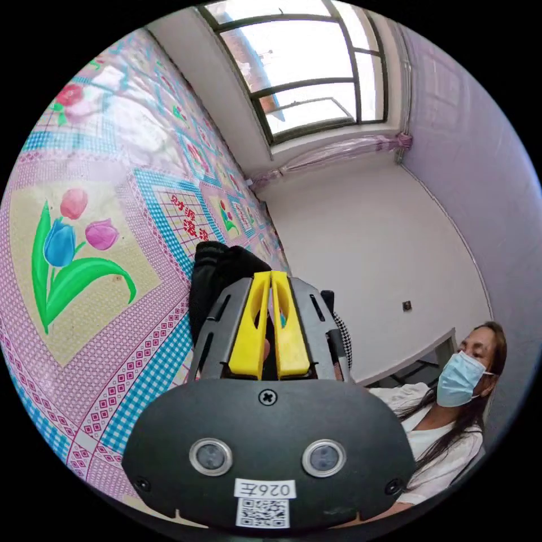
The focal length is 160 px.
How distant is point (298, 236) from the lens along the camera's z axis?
1653 millimetres

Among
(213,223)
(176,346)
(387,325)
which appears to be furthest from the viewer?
(387,325)

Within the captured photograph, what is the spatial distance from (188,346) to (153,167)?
338 mm

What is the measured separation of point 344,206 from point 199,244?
172.4cm

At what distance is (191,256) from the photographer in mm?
275

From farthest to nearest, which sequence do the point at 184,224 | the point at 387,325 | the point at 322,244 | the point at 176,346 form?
the point at 322,244
the point at 387,325
the point at 184,224
the point at 176,346

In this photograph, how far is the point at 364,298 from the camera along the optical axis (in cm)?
127.0

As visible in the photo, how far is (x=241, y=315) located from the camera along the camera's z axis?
0.284ft

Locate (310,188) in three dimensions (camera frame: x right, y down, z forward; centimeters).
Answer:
(46.3, -107.1, 172.9)

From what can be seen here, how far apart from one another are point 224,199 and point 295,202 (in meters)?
1.357

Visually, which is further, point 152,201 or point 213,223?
point 213,223

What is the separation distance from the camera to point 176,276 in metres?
0.222

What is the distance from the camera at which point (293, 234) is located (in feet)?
5.506

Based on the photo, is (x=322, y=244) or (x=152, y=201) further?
(x=322, y=244)

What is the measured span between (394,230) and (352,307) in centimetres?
91.8

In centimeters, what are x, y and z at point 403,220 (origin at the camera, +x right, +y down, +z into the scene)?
(139.5, -60.2, 128.8)

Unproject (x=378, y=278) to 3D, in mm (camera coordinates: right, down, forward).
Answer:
(968, 9, 1265)

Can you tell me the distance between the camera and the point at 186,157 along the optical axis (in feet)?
1.192

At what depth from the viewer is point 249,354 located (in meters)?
0.068

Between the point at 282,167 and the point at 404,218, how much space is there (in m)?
1.434

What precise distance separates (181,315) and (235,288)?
6.02 inches

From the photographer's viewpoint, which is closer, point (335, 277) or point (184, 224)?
point (184, 224)

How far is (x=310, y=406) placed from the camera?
4.2 centimetres
